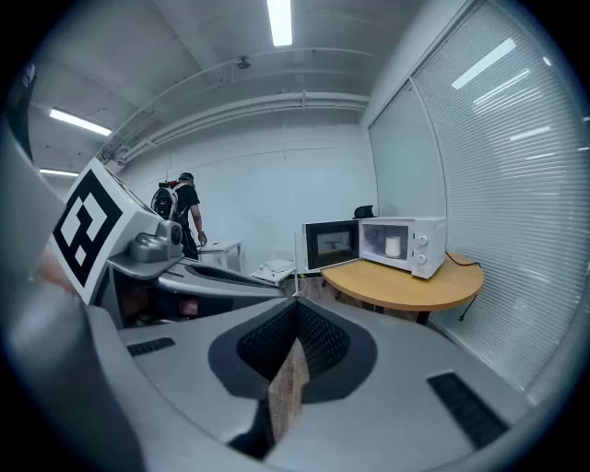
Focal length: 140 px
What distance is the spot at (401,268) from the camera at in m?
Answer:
Around 0.62 meters.
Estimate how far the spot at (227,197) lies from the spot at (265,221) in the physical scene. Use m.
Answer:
0.83 meters or so.
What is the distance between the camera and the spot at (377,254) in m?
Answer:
0.74 meters from the camera.
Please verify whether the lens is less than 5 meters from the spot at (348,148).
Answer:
yes
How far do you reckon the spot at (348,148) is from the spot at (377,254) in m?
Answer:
approx 2.10 meters
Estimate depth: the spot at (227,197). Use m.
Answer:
I'd say 2.25 meters.
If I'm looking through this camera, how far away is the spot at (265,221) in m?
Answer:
Maybe 2.24 meters.
